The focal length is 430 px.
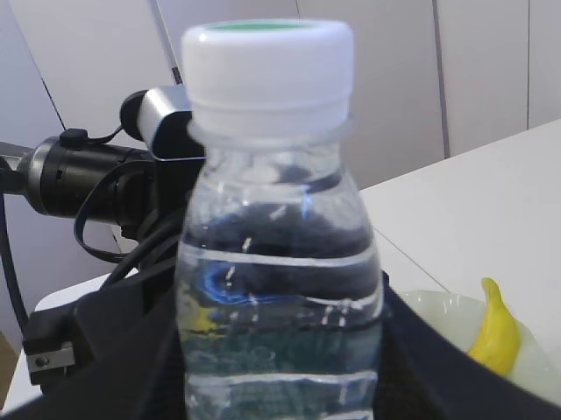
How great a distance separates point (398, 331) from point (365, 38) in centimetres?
135.4

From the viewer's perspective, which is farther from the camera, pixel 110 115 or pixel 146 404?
pixel 110 115

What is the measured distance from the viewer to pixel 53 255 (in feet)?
4.121

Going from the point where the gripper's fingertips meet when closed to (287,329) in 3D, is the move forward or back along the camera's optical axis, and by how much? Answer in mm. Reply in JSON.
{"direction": "back", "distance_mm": 34}

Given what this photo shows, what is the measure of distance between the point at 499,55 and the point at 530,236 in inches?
27.36

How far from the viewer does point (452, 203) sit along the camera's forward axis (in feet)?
2.625

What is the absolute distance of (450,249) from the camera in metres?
0.676

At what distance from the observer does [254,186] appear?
9.0 cm

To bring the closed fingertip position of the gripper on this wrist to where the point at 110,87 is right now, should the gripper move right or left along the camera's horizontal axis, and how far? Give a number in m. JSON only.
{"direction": "left", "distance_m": 0.459}

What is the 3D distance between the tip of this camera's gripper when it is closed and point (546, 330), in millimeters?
506

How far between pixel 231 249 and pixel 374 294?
0.112 feet

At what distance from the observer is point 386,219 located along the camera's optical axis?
0.805 metres

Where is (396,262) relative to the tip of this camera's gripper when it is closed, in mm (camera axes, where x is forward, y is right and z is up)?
(558, 180, -84)

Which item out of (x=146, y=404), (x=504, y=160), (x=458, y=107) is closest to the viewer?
(x=146, y=404)

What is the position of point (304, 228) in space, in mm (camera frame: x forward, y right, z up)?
(88, 4, -7)

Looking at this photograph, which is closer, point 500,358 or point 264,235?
point 264,235

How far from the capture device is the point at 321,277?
8.8cm

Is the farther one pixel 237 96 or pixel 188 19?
pixel 188 19

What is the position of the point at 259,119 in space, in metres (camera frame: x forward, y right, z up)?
(0.083, -0.005, 0.014)

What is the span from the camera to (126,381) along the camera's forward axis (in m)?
0.069

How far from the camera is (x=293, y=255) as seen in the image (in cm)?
8.8

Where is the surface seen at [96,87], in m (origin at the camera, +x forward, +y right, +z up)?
(1.143, -0.491, 0.282)

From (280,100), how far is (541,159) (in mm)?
943

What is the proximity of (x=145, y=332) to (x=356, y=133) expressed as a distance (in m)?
1.417

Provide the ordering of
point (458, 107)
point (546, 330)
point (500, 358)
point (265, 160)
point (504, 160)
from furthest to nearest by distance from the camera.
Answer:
1. point (458, 107)
2. point (504, 160)
3. point (546, 330)
4. point (500, 358)
5. point (265, 160)

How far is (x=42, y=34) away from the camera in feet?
3.481

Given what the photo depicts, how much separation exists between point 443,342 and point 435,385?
0.64 inches
